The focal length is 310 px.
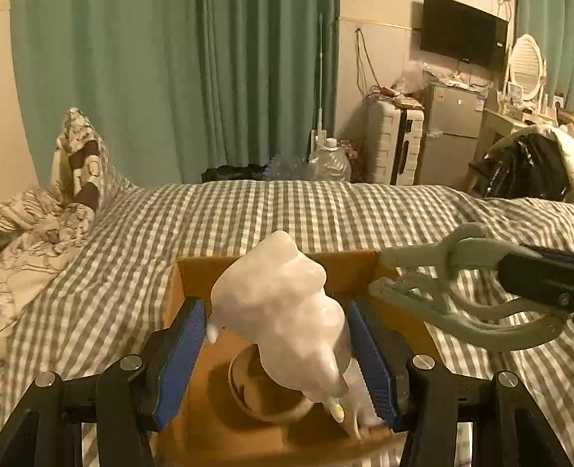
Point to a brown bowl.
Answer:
(267, 398)

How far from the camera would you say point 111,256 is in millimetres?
400

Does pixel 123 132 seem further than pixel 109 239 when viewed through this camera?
Yes

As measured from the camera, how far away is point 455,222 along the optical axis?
1.592ft

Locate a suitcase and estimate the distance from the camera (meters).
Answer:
(391,144), 1.668 meters

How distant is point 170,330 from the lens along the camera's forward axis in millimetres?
93

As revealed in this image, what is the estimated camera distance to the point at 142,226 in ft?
1.564

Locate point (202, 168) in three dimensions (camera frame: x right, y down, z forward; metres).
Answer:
(-0.590, -0.449, 2.043)

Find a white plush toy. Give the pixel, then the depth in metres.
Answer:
[282, 309], 0.107 metres

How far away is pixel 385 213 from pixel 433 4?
1.917 metres

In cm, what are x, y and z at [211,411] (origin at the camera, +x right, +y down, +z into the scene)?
(-7.2, 17.4, 25.7)

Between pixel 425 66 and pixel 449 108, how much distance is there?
0.433m

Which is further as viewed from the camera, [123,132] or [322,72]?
[322,72]

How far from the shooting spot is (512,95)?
161.9 cm

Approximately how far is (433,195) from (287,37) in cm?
173.9

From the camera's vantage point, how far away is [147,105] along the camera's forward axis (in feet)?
3.706

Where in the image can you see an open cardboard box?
[207,422]

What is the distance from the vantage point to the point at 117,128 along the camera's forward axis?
3.060 ft

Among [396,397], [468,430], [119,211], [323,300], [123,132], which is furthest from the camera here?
[123,132]

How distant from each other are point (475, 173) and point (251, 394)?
159.2 centimetres

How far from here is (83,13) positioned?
58.5cm
